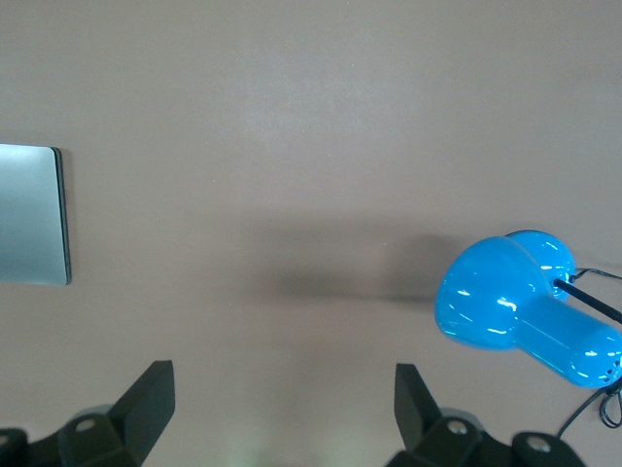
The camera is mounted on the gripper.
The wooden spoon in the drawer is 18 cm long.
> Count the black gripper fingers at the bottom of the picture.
There are two black gripper fingers.
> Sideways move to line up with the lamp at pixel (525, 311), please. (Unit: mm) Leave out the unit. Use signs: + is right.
187
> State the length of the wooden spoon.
The wooden spoon is 18 cm long.
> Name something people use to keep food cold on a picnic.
A cool box
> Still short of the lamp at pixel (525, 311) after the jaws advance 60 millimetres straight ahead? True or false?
True
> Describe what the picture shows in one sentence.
A shiny blue desk lamp lies at the right of a plain greyish-beige surface, with part of a flat silver object at the left and two black gripper fingers at the bottom.
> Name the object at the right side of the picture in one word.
Lamp
